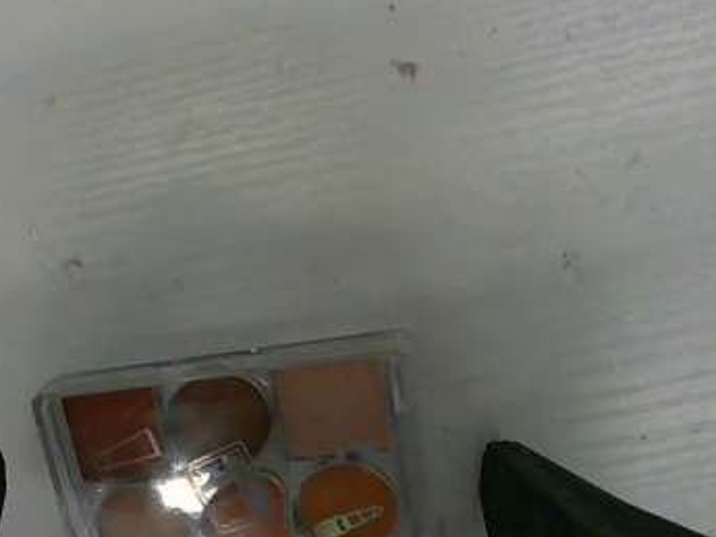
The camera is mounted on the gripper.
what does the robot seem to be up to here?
probably reaching for the palette
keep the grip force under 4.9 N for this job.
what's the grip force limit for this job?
4.9 N
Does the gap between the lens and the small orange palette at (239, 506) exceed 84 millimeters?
yes
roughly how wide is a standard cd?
a standard cd is about 12 cm across.
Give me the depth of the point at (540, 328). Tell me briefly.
Somewhere near 143 millimeters.
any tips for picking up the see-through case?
grip it gently by its edges so the clear plastic doesn't crack.
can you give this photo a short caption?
a clear case of brown, peach and orange makeup-like pans sits on a scuffed white surface.
